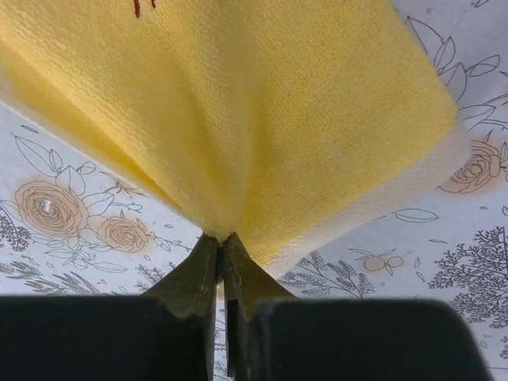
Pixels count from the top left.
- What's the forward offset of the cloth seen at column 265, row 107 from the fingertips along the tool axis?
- ~3.3 cm
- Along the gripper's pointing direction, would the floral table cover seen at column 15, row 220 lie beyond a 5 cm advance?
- no
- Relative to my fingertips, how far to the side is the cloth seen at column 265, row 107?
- 1.8 cm right
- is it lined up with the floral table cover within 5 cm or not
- no
